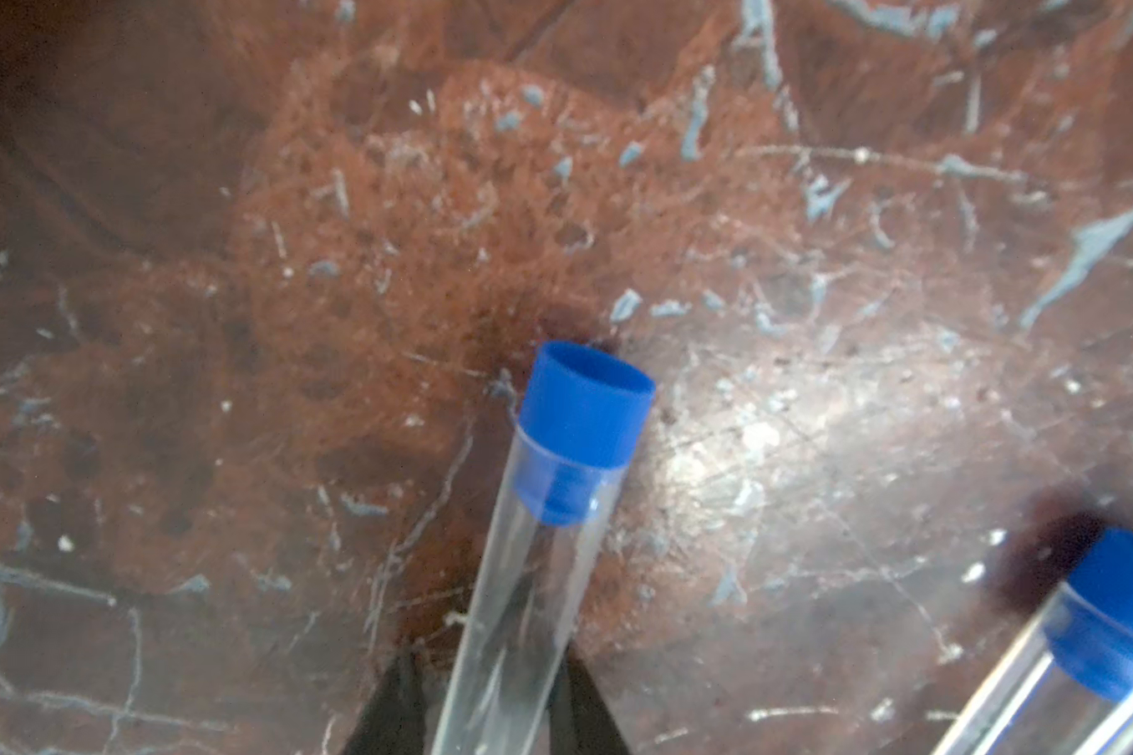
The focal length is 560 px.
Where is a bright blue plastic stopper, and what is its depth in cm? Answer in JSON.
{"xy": [586, 403], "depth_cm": 6.6}
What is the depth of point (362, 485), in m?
0.086
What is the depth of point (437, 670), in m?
0.095
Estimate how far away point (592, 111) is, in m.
0.069
